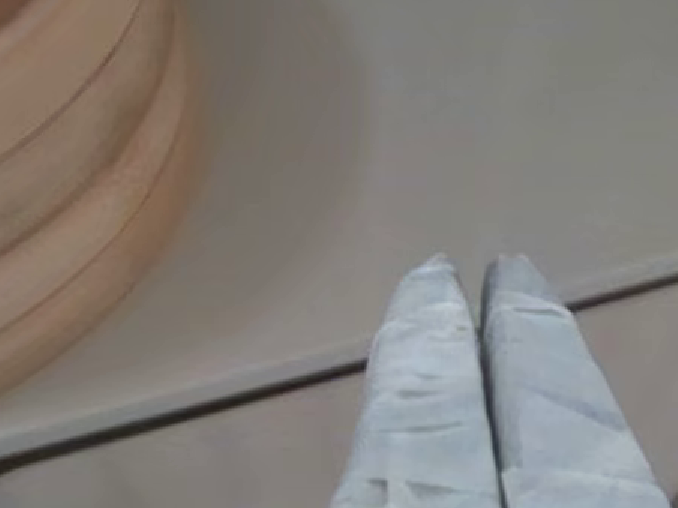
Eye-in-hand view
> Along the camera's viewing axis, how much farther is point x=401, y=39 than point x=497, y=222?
5.6 cm
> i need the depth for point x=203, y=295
36.0 cm
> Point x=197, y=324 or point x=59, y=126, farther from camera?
point x=197, y=324
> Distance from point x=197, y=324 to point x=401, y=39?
15.9 cm
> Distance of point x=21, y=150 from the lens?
28.3 cm
